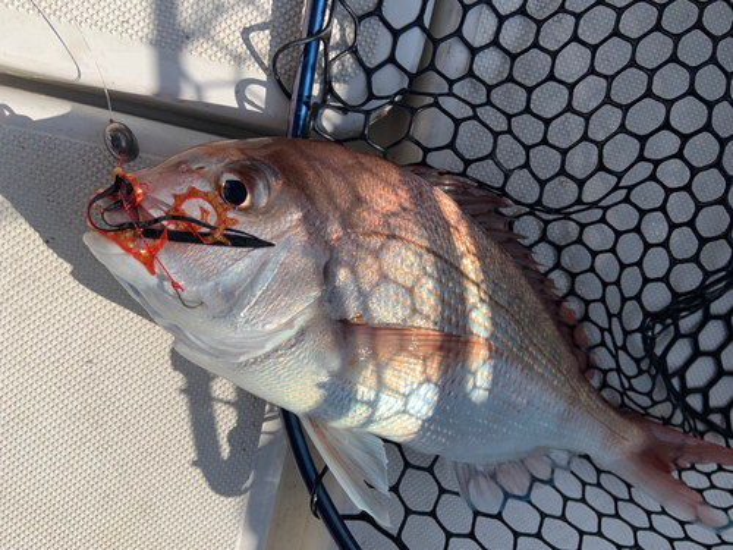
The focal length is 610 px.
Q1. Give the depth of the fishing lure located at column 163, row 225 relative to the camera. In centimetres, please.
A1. 32.6 centimetres

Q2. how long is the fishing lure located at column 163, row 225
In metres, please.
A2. 0.100 metres

